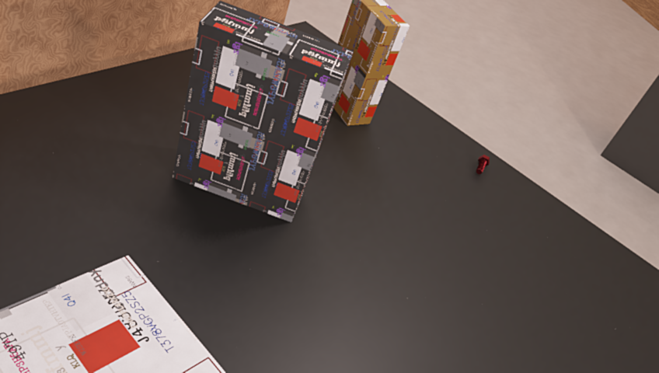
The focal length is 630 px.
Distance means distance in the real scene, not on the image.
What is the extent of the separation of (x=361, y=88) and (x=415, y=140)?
0.128 metres

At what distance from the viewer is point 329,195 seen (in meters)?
0.806

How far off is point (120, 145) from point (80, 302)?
0.780 ft

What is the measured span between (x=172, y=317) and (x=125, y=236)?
11.3 centimetres

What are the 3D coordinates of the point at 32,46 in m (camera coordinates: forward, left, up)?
(0.827, 0.393, 0.185)

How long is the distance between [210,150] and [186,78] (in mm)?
243

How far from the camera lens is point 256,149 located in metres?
0.694

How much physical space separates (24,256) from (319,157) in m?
0.394

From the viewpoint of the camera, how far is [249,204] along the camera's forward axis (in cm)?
74.5

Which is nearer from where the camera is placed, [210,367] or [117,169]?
[210,367]

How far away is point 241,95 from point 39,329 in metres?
0.295

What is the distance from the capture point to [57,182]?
689 mm

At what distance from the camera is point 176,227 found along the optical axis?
0.690 meters

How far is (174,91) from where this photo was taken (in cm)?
87.7

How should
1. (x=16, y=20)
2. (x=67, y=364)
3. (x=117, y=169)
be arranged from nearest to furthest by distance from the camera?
(x=67, y=364) < (x=117, y=169) < (x=16, y=20)

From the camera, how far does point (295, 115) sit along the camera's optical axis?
2.154 ft

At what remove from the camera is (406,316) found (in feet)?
2.264

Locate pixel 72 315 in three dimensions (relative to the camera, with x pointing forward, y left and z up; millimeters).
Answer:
(573, 235, -118)

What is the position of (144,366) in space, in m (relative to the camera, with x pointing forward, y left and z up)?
(0.557, 0.164, -0.160)

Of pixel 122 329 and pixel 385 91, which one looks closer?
pixel 122 329

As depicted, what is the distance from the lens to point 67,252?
62.3cm

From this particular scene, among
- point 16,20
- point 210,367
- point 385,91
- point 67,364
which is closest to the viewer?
point 67,364
